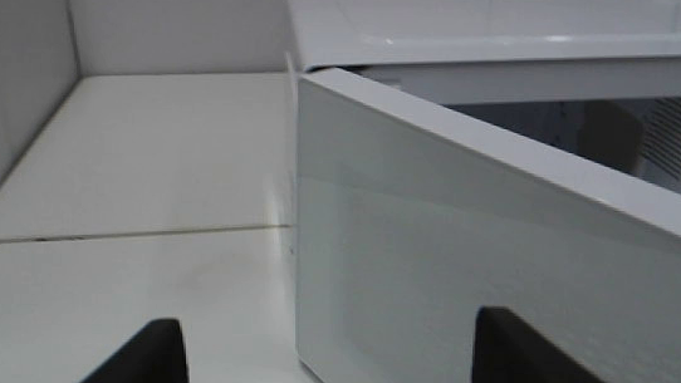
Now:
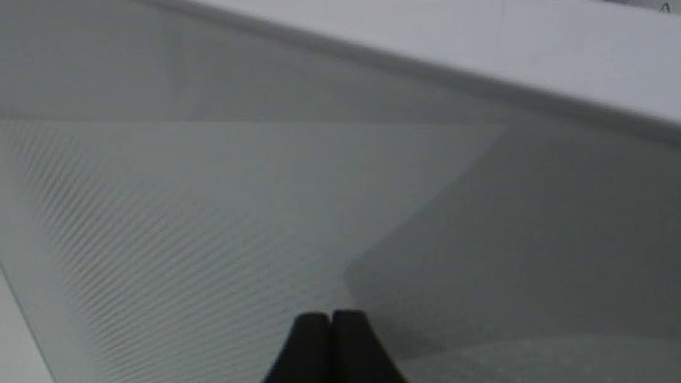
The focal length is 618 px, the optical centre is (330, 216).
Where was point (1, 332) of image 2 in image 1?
[268, 291]
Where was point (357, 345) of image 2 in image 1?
on the gripper
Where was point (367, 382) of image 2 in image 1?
on the gripper
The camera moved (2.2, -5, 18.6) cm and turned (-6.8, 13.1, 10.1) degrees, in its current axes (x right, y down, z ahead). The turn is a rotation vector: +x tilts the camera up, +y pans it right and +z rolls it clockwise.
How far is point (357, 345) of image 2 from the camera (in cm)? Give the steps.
Same point in image 1: it moves with the camera, so can't triangulate
Depth ~ 10.1 cm
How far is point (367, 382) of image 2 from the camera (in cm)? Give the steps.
Same point in image 1: it moves with the camera, so can't triangulate
Depth ~ 9.1 cm
